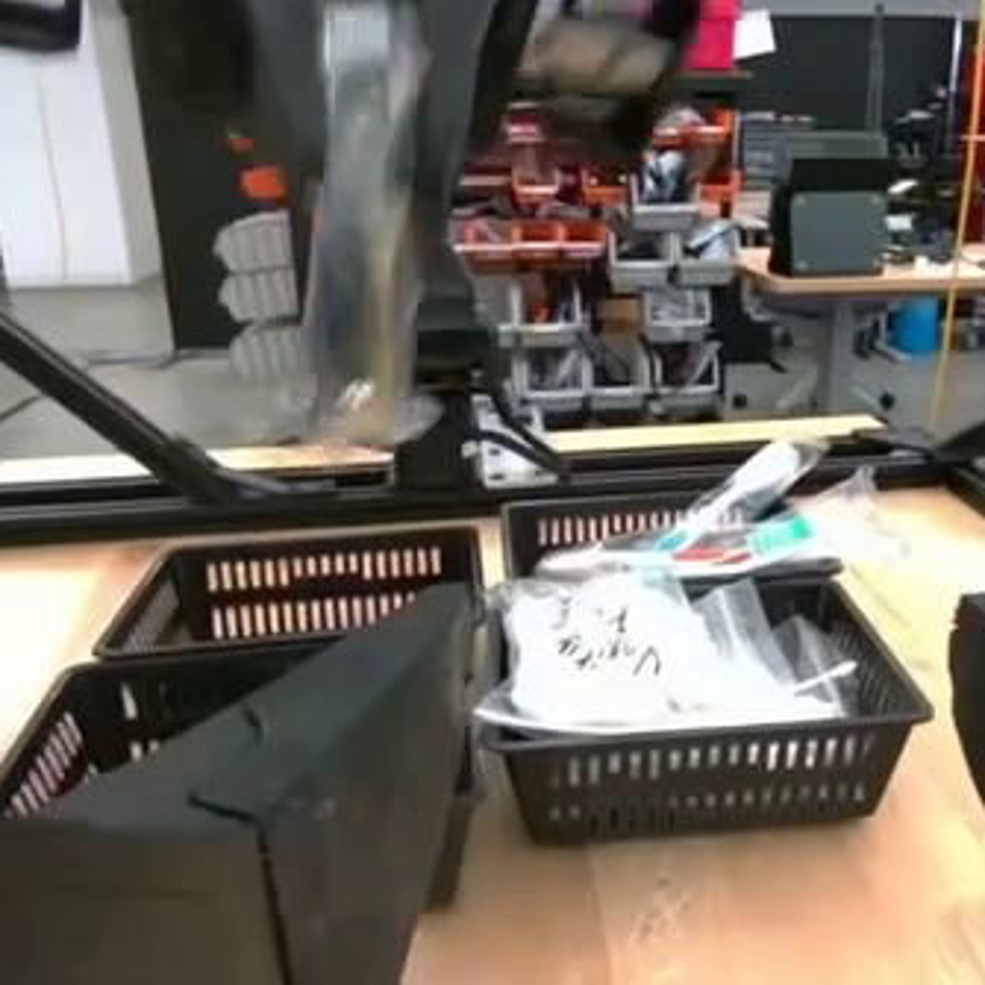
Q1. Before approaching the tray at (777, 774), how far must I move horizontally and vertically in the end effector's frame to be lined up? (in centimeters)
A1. You'd move 4.8 cm right and 16.5 cm down.

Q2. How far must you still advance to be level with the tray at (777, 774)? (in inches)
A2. Around 7.0 in forward.

